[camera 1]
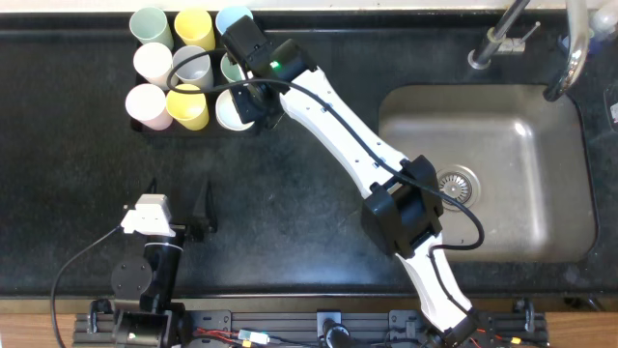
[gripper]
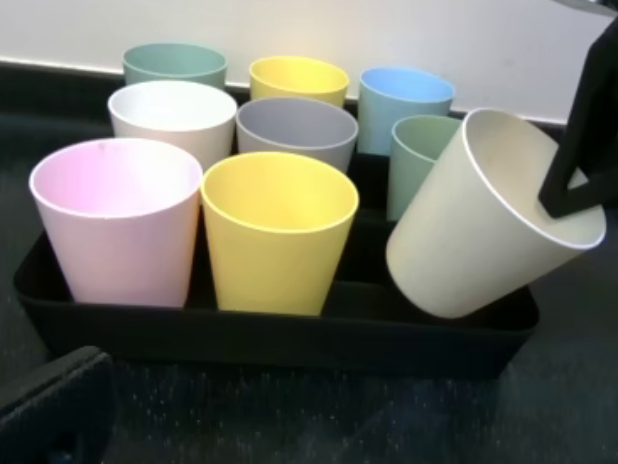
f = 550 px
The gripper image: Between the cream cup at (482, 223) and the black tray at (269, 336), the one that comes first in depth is the cream cup.
